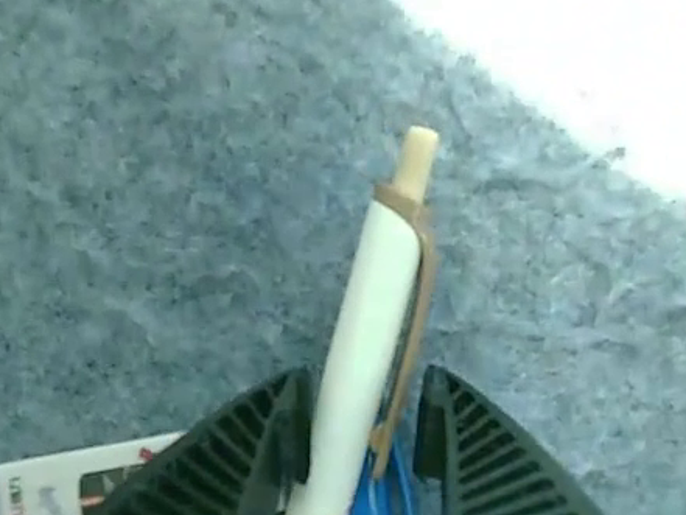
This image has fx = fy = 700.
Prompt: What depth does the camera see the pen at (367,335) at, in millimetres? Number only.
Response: 113

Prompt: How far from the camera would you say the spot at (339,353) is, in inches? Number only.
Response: 4.5

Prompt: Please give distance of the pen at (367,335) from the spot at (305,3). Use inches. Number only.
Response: 2.9

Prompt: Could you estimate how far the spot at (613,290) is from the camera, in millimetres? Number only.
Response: 131

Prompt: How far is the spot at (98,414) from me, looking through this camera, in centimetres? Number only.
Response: 14.1

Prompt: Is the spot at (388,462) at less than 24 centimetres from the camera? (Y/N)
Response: Y

